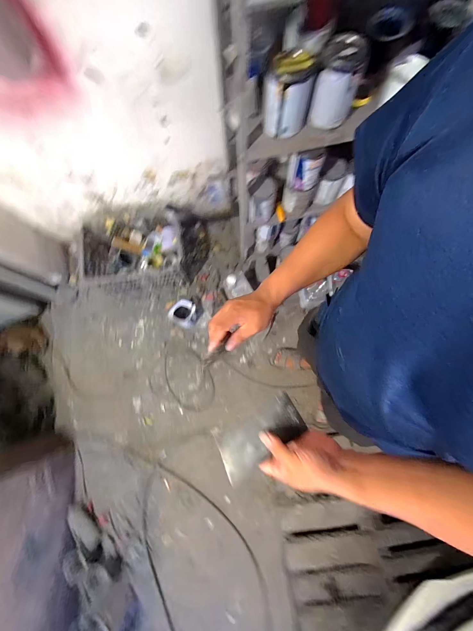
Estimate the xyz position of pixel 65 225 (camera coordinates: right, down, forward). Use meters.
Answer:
(-0.888, -0.466, 1.244)

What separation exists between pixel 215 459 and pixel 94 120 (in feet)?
5.016

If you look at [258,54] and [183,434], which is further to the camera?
[183,434]

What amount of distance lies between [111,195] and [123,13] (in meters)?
0.693

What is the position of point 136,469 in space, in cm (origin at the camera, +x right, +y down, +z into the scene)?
(-51.0, 78.2, 121.4)

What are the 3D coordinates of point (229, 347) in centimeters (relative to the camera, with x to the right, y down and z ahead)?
(-1.1, 5.4, 39.9)

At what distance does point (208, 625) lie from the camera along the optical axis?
1.085m

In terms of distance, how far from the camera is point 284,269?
1.381ft

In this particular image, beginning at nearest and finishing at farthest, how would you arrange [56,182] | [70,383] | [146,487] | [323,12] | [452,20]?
1. [323,12]
2. [452,20]
3. [56,182]
4. [146,487]
5. [70,383]

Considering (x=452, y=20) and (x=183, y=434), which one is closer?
(x=452, y=20)

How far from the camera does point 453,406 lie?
20.7 centimetres

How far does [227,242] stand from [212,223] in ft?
0.513

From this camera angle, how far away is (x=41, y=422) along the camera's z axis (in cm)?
127.3

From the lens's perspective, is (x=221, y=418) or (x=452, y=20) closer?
(x=452, y=20)

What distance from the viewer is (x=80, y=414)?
1301 mm

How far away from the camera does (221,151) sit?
104.9 centimetres

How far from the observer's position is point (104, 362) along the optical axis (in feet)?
4.569

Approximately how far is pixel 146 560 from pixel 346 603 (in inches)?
37.63

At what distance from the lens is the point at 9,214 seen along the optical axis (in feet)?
3.577

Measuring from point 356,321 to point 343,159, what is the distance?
836mm

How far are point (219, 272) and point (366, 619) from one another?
1.909 metres

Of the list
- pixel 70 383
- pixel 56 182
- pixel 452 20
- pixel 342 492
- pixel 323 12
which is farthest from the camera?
pixel 70 383

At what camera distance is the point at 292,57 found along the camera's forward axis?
21.56 inches
